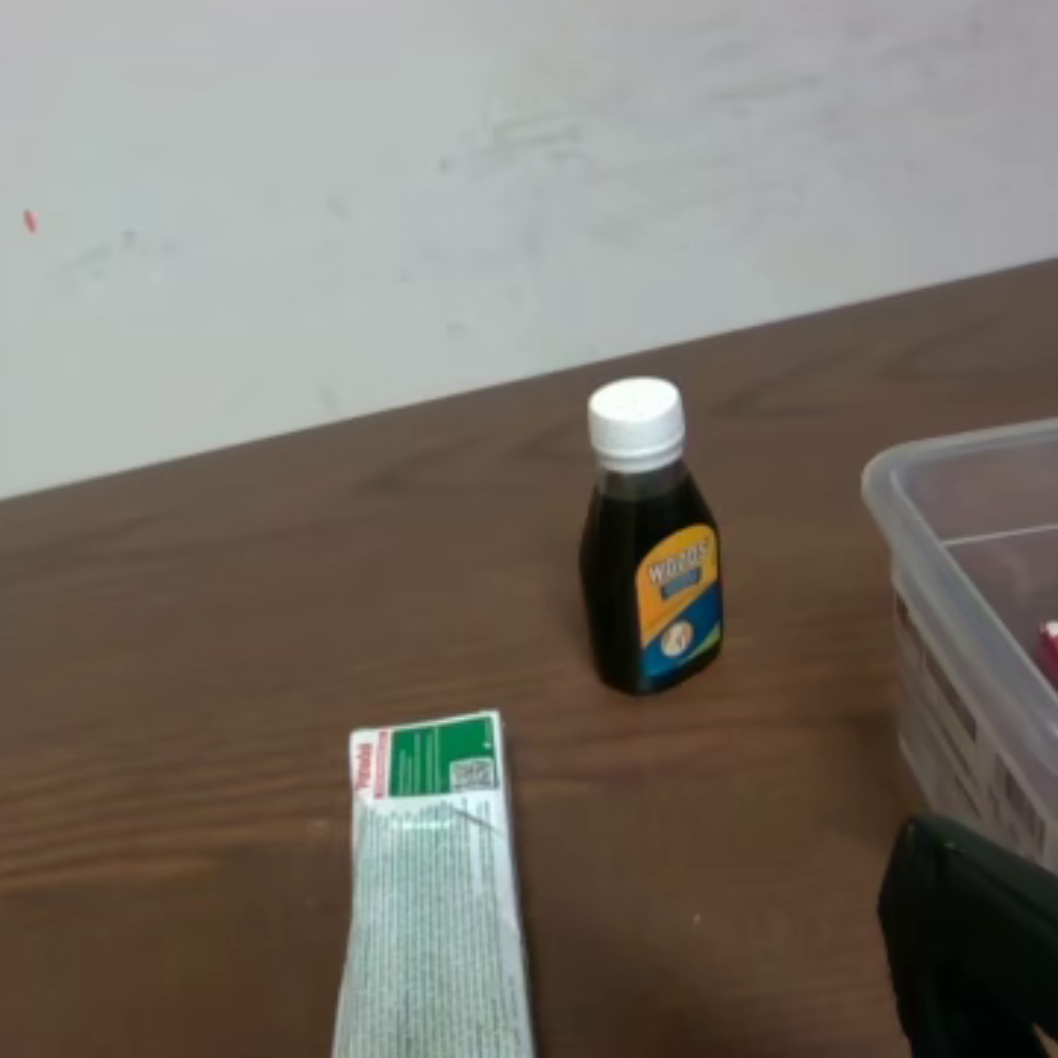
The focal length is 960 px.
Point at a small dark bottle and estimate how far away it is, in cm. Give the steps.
Pixel: (650, 530)
Opposite edges: (581, 539), (719, 532)
Size in pixels = √((719 − 581)² + (539 − 532)²) = 138 px
Actual size ≈ 4.6 cm
Depth = focal length × actual size ÷ size in pixels = 960 × 4.6 ÷ 138 = 32.0 cm
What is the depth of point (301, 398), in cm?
61.5
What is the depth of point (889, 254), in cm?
58.3
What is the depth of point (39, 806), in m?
0.373
